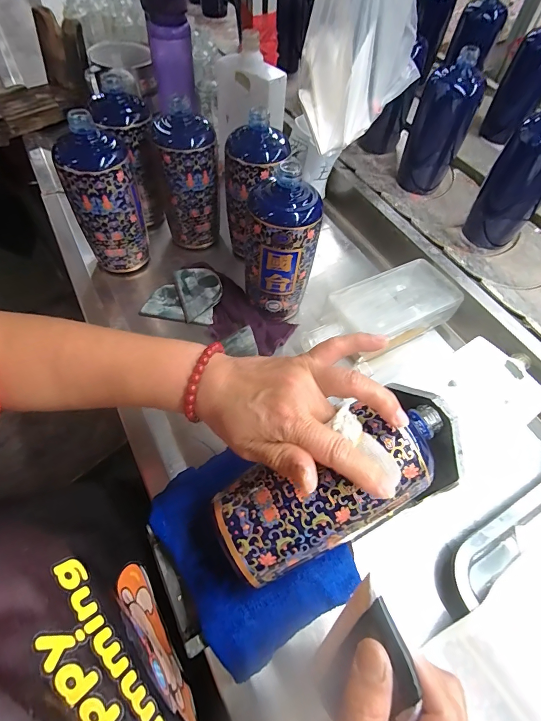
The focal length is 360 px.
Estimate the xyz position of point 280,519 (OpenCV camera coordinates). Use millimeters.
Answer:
(7, 109, 247)

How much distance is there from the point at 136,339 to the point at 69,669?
0.662 feet

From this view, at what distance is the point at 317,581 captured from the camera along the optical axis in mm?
283

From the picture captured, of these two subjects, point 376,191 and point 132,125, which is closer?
point 132,125

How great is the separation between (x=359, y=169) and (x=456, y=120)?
162 millimetres

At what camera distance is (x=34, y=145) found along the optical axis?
69.6 cm

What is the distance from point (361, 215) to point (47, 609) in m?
0.713

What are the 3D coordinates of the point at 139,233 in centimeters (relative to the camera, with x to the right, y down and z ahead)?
(-17.5, -17.1, 48.4)

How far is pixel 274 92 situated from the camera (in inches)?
21.22

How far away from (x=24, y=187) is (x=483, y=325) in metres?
1.251

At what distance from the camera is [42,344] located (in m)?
0.266

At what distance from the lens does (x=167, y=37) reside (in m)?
0.625

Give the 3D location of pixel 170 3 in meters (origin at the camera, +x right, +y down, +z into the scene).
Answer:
(-0.159, -0.570, 0.576)

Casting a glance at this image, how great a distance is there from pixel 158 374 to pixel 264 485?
0.367 feet

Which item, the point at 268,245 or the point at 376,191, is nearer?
the point at 268,245

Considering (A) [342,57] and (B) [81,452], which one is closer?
(A) [342,57]

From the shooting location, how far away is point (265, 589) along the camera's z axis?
27.8 centimetres

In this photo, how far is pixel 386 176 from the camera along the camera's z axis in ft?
2.156

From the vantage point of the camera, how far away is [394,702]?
0.188 metres

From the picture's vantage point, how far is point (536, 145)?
17.96 inches

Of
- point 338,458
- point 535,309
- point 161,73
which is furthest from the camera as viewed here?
point 161,73

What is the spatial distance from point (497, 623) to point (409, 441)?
202mm

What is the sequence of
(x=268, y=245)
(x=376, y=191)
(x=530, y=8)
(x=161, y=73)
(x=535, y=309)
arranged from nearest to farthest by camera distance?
(x=268, y=245) < (x=535, y=309) < (x=376, y=191) < (x=161, y=73) < (x=530, y=8)
